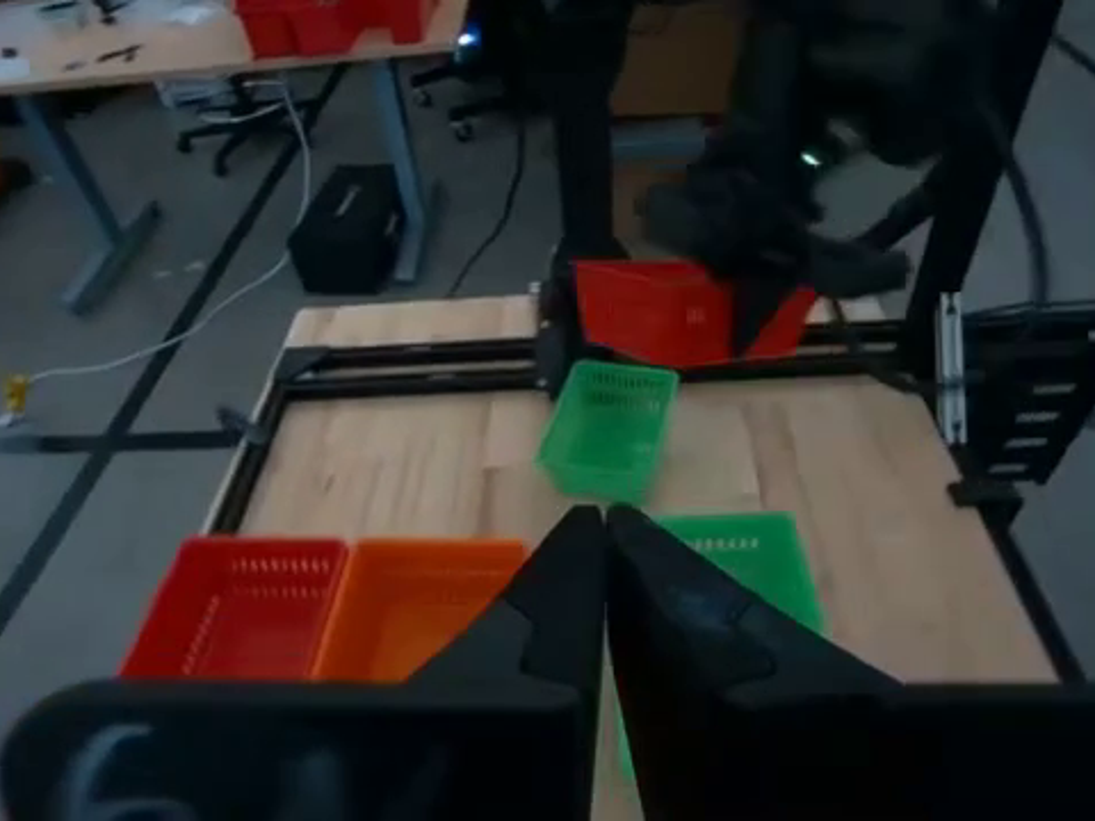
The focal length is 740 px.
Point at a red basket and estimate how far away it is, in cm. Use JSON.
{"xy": [655, 304], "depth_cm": 49.2}
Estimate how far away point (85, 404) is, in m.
2.31
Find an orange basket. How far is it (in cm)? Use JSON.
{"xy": [420, 582], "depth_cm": 46.7}
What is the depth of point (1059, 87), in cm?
328.4
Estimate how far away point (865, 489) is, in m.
0.72
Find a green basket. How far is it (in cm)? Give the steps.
Pixel: (594, 411)
Opposite edges: (552, 417), (661, 442)
Size in pixels = √((661 - 552)² + (442 - 417)²) = 112 px
Physical size ≈ 12.1 cm
Depth = focal length · physical size / size in pixels = 740 · 12.1 / 112 = 79.9 cm
